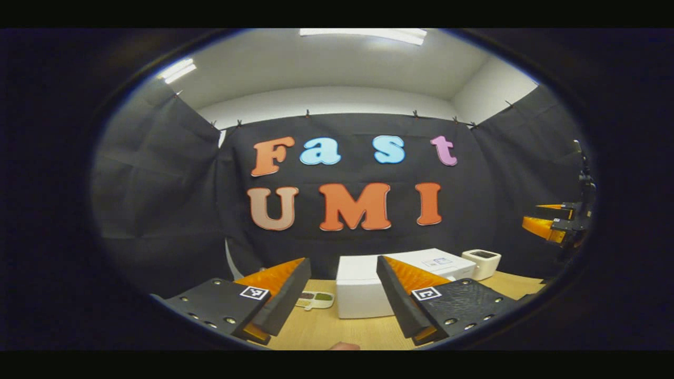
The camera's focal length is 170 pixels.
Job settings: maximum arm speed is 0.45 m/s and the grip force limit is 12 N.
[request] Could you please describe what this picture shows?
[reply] A fisheye view shows a gripper over a wooden table with a white box and other small items, in front of a black cloth backdrop with colourful letters reading "Fast UMI".
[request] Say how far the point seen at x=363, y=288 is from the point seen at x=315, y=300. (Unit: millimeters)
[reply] about 382mm
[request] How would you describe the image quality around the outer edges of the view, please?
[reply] Dark, with heavy fisheye vignetting.
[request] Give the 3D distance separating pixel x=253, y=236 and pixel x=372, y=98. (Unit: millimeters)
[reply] about 2067mm
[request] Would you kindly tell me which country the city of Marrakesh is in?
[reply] Marrakesh is in Morocco.
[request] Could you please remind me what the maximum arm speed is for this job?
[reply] The maximum arm speed is 0.45 m/s.
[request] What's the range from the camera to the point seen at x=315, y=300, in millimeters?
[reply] about 631mm
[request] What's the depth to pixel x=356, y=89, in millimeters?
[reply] about 1766mm
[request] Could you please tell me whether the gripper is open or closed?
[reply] It is open.
